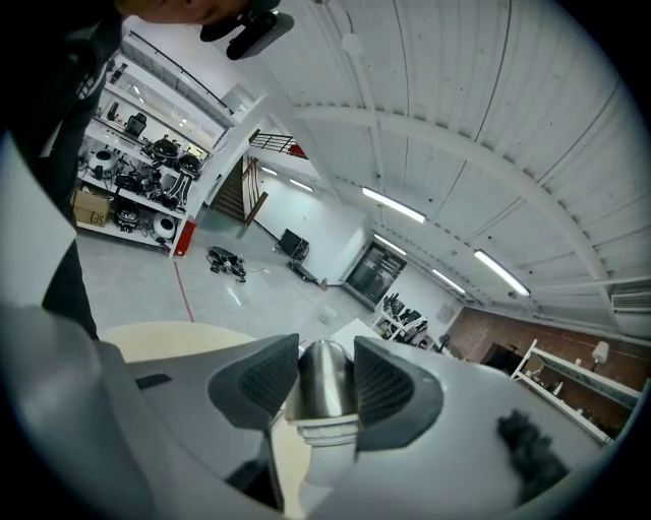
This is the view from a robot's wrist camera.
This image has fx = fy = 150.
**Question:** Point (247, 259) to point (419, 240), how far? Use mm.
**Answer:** Close to 4719 millimeters.

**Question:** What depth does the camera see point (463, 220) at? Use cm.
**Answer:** 208.1 centimeters.

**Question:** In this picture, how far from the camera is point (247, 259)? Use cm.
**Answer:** About 330.4 centimeters.

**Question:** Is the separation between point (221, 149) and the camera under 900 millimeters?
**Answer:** no

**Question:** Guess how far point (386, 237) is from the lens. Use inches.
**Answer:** Depth: 205.2 inches.

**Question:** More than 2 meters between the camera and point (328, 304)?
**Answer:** yes

